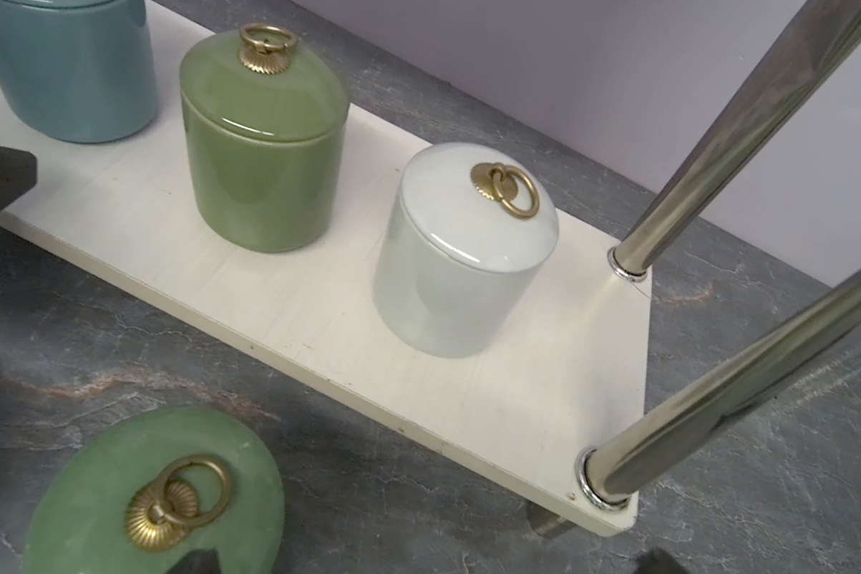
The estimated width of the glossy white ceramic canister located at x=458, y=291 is 67 millimeters.
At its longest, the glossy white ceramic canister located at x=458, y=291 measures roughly 97 millimeters.
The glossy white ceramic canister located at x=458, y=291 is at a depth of 211 millimeters.
